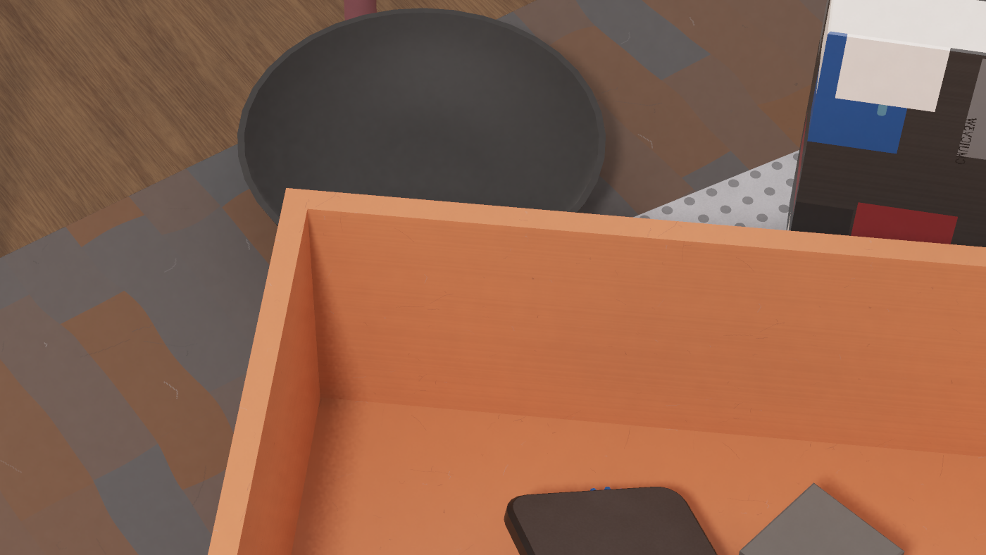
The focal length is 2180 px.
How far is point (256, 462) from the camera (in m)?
0.738
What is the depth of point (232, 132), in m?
2.074
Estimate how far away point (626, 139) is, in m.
1.006
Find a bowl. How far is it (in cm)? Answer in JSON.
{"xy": [423, 115], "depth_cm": 100.5}
